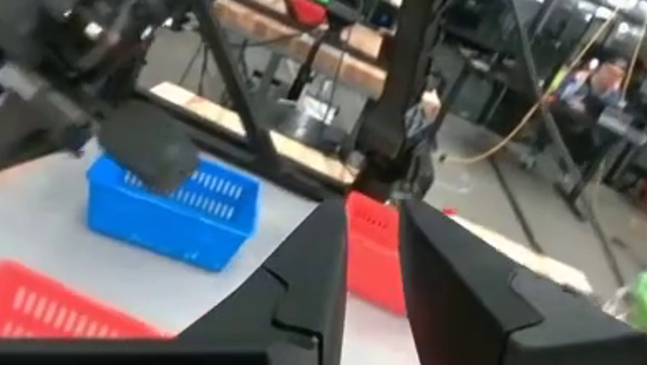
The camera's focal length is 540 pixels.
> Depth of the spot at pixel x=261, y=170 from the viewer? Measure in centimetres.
About 70.5 centimetres
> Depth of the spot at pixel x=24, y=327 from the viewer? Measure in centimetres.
About 34.2 centimetres
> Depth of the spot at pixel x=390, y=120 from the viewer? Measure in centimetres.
About 64.3 centimetres
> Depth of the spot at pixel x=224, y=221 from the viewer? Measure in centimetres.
About 56.7 centimetres
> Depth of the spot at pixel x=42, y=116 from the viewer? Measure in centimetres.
About 25.2 centimetres
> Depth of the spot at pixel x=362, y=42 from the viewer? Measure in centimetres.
About 165.1 centimetres
